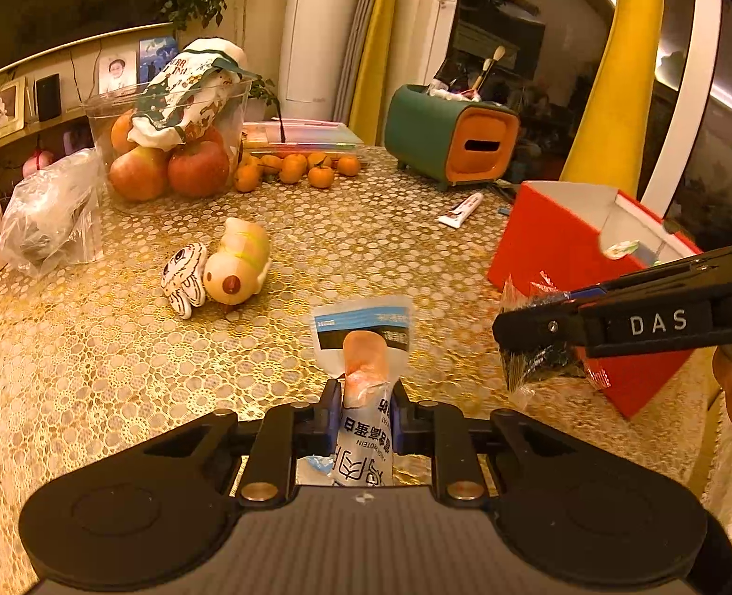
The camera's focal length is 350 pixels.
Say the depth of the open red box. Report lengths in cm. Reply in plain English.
27.8 cm or so.
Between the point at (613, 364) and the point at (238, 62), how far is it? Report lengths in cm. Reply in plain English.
About 53.5 cm, straight-line.
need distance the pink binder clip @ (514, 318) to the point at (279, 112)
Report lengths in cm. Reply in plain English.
I can't answer that: there isn't a pink binder clip in the photo.
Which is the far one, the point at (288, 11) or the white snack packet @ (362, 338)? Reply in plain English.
I think the point at (288, 11).
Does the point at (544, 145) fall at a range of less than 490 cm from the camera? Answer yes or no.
Yes.
